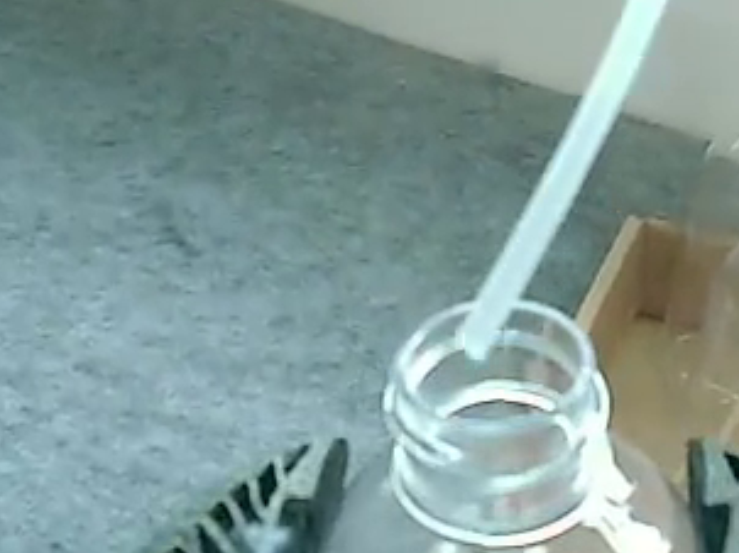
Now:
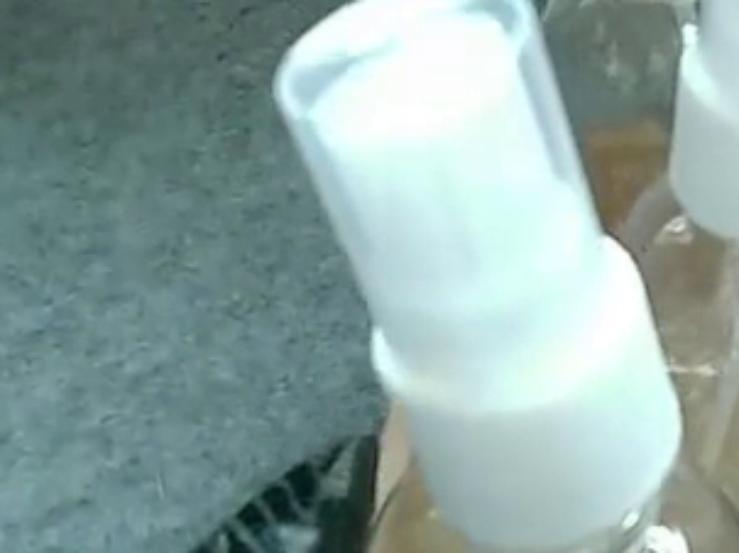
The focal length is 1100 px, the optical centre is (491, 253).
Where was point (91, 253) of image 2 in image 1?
[352, 230]
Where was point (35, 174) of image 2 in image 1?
[318, 174]
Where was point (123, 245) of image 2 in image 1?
[374, 231]
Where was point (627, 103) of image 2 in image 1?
out of view
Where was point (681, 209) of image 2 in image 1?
out of view
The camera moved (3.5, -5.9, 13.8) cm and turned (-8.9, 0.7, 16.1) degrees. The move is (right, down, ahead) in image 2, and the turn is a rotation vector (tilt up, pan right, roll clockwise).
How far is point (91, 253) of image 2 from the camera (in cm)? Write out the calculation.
Same point in image 1: (352, 230)
Lens distortion: small
With the camera's turn undone = (352, 230) rotated by (8.9, -0.7, -16.1) degrees = (312, 101)
Disparity in x = 312 - 91 = 221 px
Pixels from centre = 312 - 491 = -179 px
Depth = (focal length * move right - pixels from centre * move ahead) / disparity = (1100 * 3.5 - (-179) * 13.8) / 221 = (3850 - (-2470.2)) / 221 = 6320.2 / 221 = 28.6 cm
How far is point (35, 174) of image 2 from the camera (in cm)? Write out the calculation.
Same point in image 1: (318, 174)
Lens distortion: small
With the camera's turn undone = (318, 174) rotated by (8.9, -0.7, -16.1) degrees = (261, 56)
Disparity in x = 261 - 35 = 226 px
Pixels from centre = 261 - 491 = -230 px
Depth = (focal length * move right - pixels from centre * move ahead) / disparity = (1100 * 3.5 - (-230) * 13.8) / 226 = (3850 - (-3174)) / 226 = 7024 / 226 = 31.1 cm
